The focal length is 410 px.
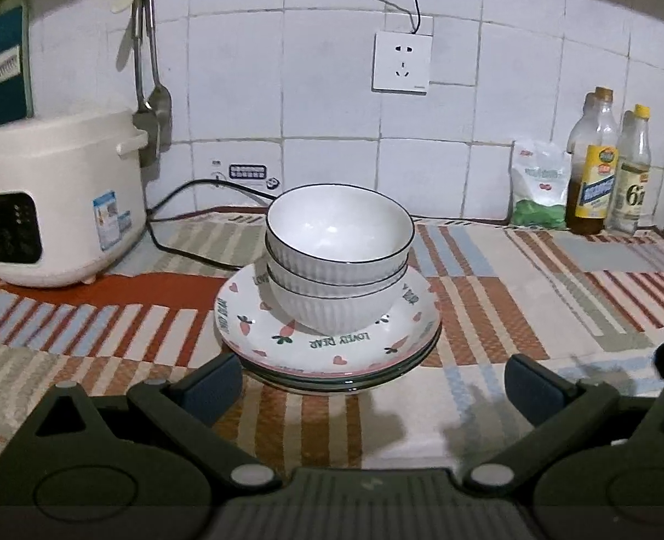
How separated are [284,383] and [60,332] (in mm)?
283

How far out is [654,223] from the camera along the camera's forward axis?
2.230ft

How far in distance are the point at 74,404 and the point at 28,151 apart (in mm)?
426

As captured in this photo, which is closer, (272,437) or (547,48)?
(272,437)

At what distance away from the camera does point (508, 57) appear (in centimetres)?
54.8

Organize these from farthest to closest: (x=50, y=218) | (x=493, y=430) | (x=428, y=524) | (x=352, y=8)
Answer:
1. (x=352, y=8)
2. (x=50, y=218)
3. (x=493, y=430)
4. (x=428, y=524)

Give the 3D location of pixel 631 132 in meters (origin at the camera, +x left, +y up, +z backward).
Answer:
(-0.536, 0.249, -0.562)

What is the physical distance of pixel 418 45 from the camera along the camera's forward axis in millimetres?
542

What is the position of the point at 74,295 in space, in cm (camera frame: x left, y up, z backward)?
(32.9, -3.3, -44.6)

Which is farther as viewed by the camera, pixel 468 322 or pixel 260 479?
pixel 468 322

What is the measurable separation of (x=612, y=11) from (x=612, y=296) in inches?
20.13

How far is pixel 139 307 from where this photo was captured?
42.8 cm

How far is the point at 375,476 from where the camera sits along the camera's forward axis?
6.1cm

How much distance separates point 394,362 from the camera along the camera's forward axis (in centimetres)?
29.2

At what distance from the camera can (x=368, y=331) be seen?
36.4 cm

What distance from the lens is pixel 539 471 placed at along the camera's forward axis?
0.058 metres

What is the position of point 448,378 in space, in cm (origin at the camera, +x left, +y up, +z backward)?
(-10.0, -9.5, -33.8)

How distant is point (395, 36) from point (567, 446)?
0.611m

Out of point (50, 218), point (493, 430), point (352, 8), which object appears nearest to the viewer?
point (493, 430)

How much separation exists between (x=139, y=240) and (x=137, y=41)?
0.317 metres

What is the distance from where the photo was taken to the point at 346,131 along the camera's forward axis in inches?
24.24

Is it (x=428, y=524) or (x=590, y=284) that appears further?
(x=590, y=284)

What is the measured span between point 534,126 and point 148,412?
2.303ft
